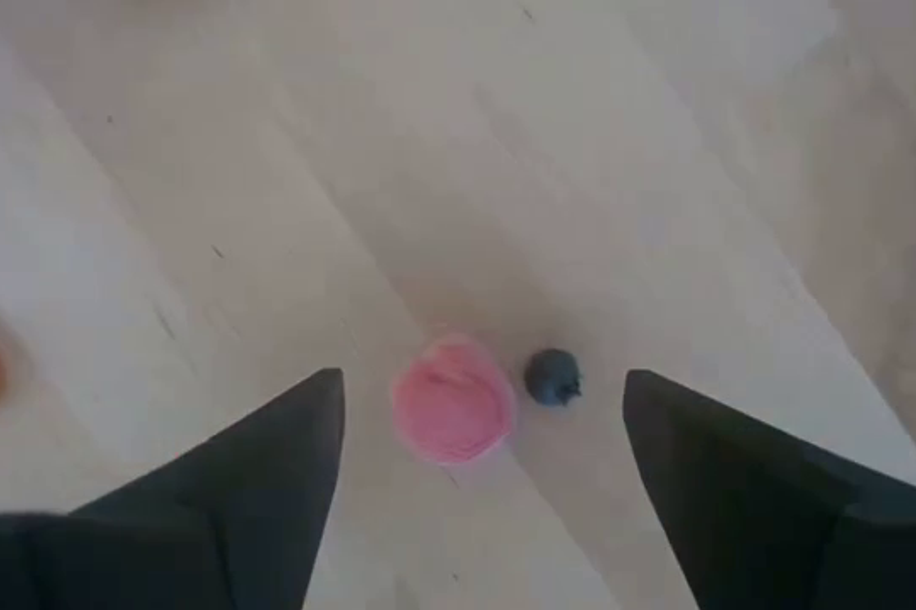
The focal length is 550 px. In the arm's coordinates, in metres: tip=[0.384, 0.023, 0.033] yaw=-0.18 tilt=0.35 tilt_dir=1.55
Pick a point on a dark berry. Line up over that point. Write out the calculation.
Dark berry: pixel (551, 376)
Where the gripper would land: (495, 384)
Offset right in the picture ≈ 0.015 m
Offset up in the picture ≈ 0.000 m
Picture right, in the arm's axes = (cos(yaw), sin(yaw)) = (cos(-0.18), sin(-0.18)) = (0.984, -0.179)
Picture up, in the arm's axes = (-sin(yaw), cos(yaw)) = (0.179, 0.984)
Move = offset right × picture right + offset up × picture up = 0.015 × (0.984, -0.179) + 0.000 × (0.179, 0.984) = (0.015, -0.003) m
Goal = tip + move = (0.384, 0.023) + (0.015, -0.003) = (0.399, 0.020) m
Length of the move = √(0.015² + (-0.003)²) = 0.015 m
Lined up to begin with (within 0.02 m)? 0.015 < 0.02, so yes
